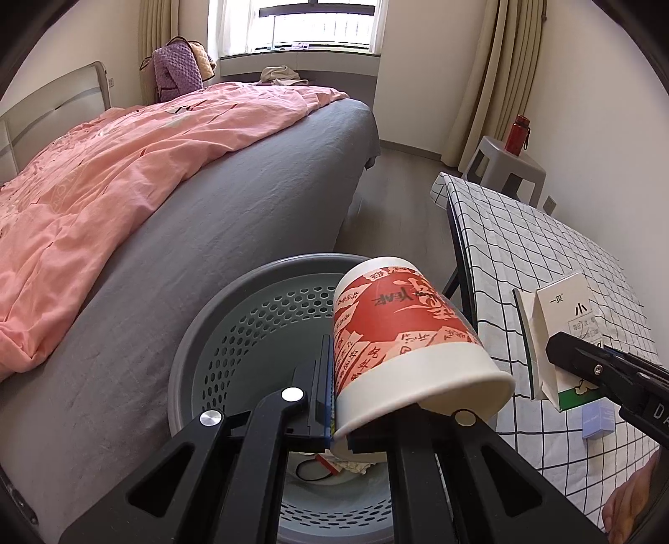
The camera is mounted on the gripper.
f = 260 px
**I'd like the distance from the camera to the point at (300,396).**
3.0 inches

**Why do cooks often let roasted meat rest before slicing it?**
Resting helps the meat hold on to its juices when it's cut.

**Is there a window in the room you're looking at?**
Yes, at the back.

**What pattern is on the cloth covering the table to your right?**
A black grid on white.

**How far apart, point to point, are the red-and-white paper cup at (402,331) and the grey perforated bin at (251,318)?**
7.9 inches

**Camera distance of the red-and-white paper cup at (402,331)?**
3.2 inches

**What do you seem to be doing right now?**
I seem to be dropping a paper cup into a bin.

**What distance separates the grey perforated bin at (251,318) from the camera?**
9.9 inches

